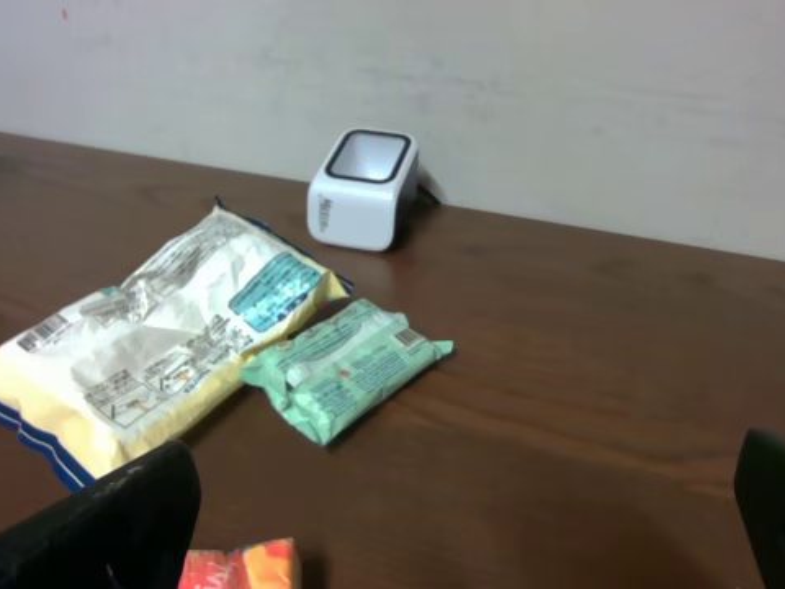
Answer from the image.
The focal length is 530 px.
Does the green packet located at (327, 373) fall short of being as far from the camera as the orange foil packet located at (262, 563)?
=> no
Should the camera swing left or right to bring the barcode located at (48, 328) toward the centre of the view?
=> left
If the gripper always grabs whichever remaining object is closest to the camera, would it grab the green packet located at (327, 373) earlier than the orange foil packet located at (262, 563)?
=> no
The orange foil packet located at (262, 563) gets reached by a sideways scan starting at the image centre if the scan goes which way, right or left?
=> left
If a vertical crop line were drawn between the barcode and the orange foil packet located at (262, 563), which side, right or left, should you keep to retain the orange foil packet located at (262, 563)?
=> right
